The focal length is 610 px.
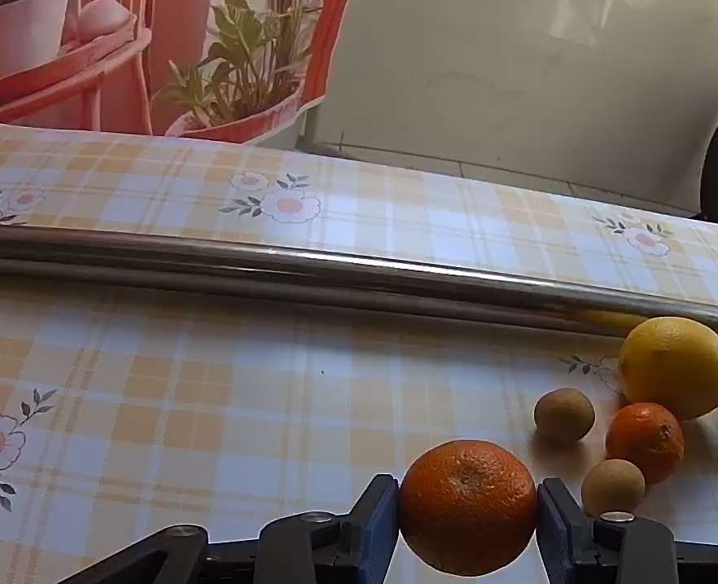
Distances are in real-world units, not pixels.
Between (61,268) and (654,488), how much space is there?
0.32m

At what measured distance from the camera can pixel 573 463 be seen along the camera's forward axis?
26.4 centimetres

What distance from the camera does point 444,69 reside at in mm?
1330

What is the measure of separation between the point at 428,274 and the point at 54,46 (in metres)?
0.54

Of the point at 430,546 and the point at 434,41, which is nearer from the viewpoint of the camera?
the point at 430,546

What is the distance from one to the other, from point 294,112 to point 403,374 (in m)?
0.93

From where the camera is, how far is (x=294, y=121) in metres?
1.15

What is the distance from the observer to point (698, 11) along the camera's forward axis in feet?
3.94

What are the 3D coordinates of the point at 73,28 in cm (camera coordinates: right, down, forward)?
(-33.7, -30.3, 59.7)

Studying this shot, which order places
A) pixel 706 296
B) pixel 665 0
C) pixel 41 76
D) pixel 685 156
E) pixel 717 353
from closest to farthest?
pixel 717 353 → pixel 706 296 → pixel 41 76 → pixel 665 0 → pixel 685 156

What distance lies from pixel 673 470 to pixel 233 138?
0.90 meters

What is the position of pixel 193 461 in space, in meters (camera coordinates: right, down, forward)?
(-0.070, 0.068, 0.240)

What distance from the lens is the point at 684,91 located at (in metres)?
1.34

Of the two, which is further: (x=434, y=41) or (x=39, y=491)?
(x=434, y=41)

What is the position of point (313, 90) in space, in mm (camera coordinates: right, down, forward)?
(-101, -402, 1175)

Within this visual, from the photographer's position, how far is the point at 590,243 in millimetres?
416

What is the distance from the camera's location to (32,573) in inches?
7.43

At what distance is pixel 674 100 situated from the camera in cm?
135.5

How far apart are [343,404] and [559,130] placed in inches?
52.75

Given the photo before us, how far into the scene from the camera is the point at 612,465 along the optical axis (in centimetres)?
23.8

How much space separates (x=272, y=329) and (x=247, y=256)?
38 millimetres

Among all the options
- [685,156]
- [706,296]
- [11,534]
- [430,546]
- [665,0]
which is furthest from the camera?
[685,156]

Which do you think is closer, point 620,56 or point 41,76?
point 41,76
